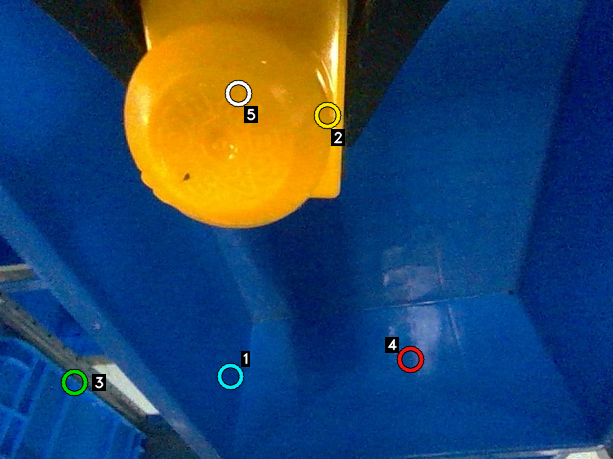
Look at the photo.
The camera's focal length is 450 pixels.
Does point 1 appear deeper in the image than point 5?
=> yes
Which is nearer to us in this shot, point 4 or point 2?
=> point 2
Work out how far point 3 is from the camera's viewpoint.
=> 67.2 centimetres
